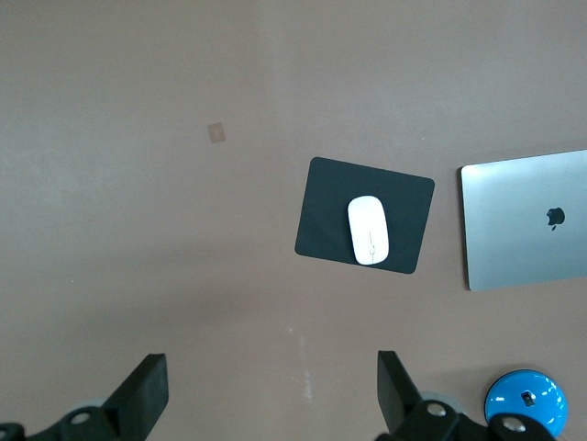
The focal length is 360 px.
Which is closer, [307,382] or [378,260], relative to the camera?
[378,260]

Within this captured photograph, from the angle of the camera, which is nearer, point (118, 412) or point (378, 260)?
point (118, 412)

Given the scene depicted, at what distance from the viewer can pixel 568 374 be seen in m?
0.628

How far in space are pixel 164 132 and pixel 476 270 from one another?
559 millimetres

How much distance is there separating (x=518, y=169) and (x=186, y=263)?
56.6 centimetres

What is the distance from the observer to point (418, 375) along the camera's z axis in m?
0.624

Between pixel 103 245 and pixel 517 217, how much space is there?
68.8 cm

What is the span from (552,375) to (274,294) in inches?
20.32

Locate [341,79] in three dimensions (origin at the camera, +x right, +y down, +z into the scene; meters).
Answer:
(0.071, -0.228, 0.558)

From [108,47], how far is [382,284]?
1.899ft

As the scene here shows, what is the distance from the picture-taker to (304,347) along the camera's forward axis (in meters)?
0.615

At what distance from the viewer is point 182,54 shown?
1.804 ft

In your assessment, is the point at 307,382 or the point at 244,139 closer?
the point at 244,139

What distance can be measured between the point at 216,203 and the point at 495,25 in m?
0.522

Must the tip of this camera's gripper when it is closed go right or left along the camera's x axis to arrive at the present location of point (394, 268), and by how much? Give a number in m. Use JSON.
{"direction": "right", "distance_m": 0.176}

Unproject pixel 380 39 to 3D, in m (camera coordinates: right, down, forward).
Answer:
(0.131, -0.289, 0.552)

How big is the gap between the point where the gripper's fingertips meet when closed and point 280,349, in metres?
0.476

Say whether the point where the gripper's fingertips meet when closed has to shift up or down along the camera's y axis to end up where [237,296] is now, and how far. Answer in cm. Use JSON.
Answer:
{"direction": "down", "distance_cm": 5.9}

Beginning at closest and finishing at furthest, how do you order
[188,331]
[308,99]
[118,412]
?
[118,412], [308,99], [188,331]

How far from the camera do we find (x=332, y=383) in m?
0.624

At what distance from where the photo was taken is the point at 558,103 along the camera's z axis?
1.862 ft

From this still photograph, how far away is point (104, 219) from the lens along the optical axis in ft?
1.908

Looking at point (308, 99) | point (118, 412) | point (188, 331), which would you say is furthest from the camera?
point (188, 331)

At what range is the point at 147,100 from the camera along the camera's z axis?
558mm

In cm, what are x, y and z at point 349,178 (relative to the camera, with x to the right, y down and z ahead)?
(8.7, -7.4, 57.9)

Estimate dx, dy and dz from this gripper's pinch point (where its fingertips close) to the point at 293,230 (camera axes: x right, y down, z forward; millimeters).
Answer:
(5, -53, 424)

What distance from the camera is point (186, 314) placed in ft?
1.981
